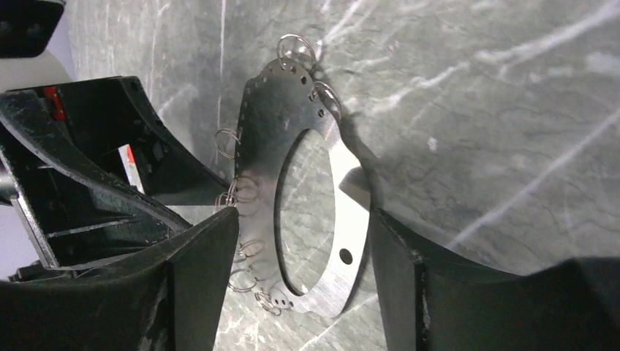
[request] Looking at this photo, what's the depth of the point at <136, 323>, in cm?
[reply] 6.4 cm
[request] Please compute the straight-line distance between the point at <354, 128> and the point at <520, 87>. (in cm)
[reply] 7.0 cm
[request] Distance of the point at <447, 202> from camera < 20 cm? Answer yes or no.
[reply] yes
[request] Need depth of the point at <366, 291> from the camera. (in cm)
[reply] 16.9 cm
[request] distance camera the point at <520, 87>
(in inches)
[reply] 4.0 in
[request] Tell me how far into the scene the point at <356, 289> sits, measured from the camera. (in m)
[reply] 0.174 m
